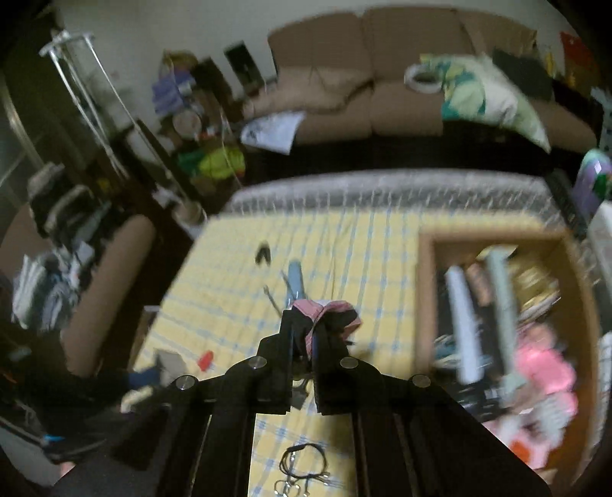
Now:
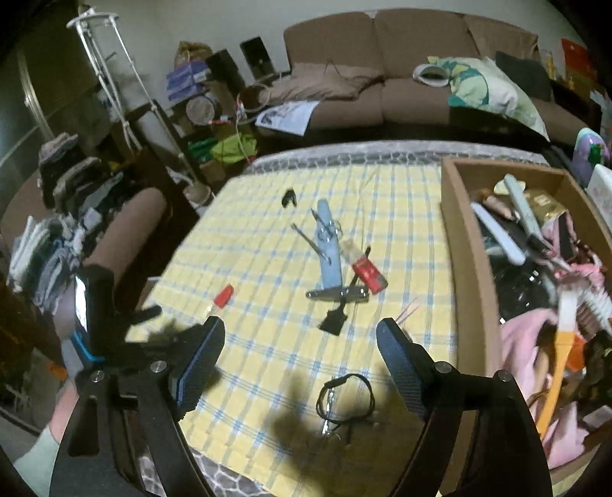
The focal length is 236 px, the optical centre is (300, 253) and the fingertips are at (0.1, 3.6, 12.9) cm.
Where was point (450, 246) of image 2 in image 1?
[417, 324]
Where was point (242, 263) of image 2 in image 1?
[220, 326]
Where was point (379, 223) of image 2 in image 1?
[349, 292]
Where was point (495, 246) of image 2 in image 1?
[454, 354]
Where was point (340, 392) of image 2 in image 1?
[300, 455]
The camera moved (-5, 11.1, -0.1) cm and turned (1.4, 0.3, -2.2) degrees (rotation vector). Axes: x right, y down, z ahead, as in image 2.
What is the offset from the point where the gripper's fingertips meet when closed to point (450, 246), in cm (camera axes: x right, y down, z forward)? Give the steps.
In image 1: (417, 324)
Lens distortion: too large to triangulate
Depth ~ 25.6 cm
Right of the camera ~ 19.0 cm
Down from the camera ~ -0.9 cm
Offset = (right, down, depth) - fingertips = (19.0, -0.9, 25.6) - (0.1, 3.6, 12.9) = (18.9, -4.5, 12.7) cm
Between the fingers? no
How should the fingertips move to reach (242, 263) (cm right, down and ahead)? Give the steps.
In image 1: (220, 326)
Lens distortion: too large to triangulate
Depth ~ 35.9 cm
Right of the camera ~ -9.0 cm
Down from the camera ~ 1.5 cm
Offset = (right, down, depth) - fingertips = (-9.0, 1.5, 35.9) - (0.1, 3.6, 12.9) = (-9.1, -2.1, 23.0) cm
Between the fingers? no
